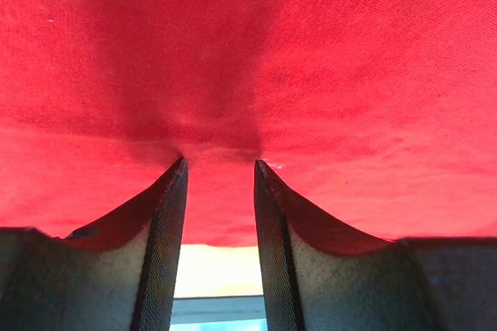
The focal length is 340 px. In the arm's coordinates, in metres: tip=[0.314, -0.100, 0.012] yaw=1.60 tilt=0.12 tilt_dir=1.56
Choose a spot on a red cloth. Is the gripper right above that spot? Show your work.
Red cloth: pixel (113, 41)
Going straight down, the gripper lands at: (219, 167)
Gap right in the picture ≈ -0.028 m
Gap up in the picture ≈ 0.070 m
Picture right, in the arm's axes = (cos(yaw), sin(yaw)) = (cos(1.60), sin(1.60)) = (-0.029, 1.000)
Picture up, in the arm's axes = (-sin(yaw), cos(yaw)) = (-1.000, -0.029)
Move = gap right × picture right + gap up × picture up = -0.028 × (-0.029, 1.000) + 0.070 × (-1.000, -0.029) = (-0.069, -0.030) m
Goal = tip + move = (0.314, -0.100) + (-0.069, -0.030) = (0.245, -0.130) m
Length of the move = √((-0.069)² + (-0.030)²) = 0.075 m
Lined up (within 0.02 m)? 0.075 ≥ 0.02, so no
